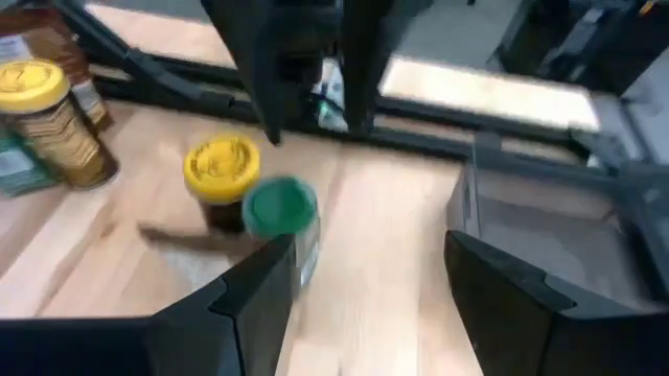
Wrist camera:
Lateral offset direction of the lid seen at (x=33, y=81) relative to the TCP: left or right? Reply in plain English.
Left, no doubt.
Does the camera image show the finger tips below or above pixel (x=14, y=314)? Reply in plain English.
In the camera image, the finger tips are above pixel (x=14, y=314).
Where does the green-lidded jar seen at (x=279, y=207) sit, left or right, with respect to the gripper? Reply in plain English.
I'd say left.
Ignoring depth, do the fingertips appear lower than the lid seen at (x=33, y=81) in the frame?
Yes.
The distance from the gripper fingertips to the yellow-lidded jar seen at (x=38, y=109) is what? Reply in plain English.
Looks like 27.0 cm.
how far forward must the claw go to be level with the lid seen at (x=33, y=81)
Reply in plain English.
That'd be 15.4 cm.
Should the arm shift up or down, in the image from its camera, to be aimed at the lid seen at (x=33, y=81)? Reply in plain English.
Up.
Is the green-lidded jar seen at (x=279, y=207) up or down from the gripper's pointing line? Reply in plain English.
Move the gripper down.
